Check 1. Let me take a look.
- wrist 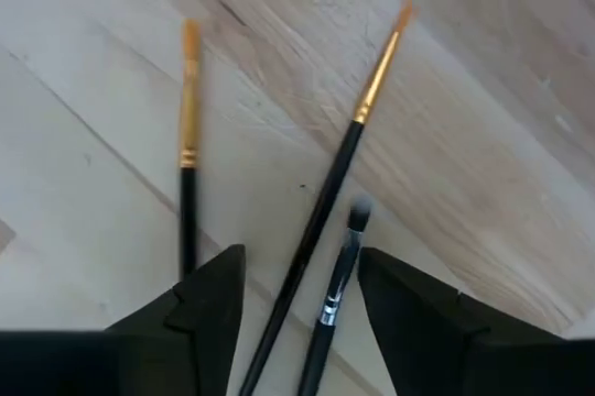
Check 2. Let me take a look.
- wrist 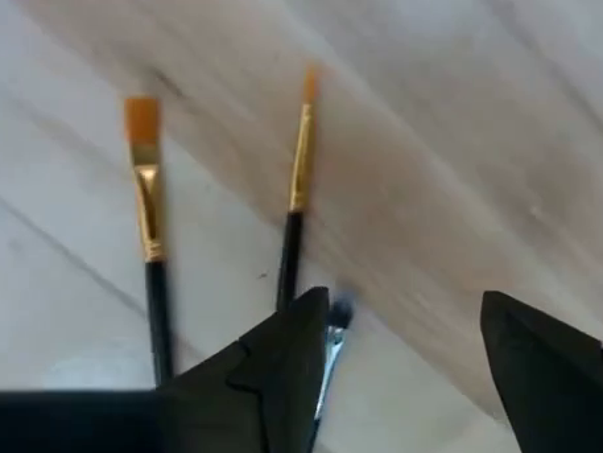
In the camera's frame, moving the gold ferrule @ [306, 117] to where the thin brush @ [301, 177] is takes 0.002 m to the left, 0.015 m down and 0.004 m forward.
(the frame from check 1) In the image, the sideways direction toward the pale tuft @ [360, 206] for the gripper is right.
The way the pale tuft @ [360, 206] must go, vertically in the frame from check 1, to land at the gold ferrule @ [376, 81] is up.
